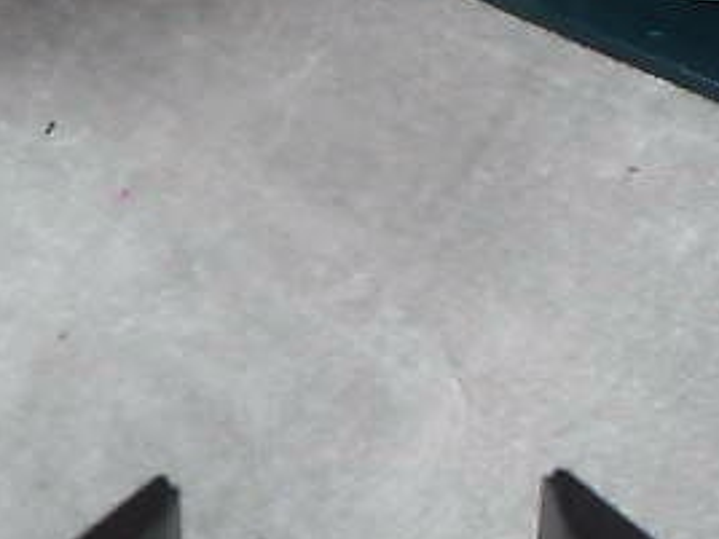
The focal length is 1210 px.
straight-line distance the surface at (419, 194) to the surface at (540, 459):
8.6 cm
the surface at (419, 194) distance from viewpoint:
35.2 cm
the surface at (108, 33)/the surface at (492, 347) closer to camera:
the surface at (492, 347)
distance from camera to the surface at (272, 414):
34.4 cm
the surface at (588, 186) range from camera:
33.5 cm
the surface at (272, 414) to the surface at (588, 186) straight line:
11.0 cm
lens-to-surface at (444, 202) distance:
34.9 cm
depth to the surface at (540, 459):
31.3 cm
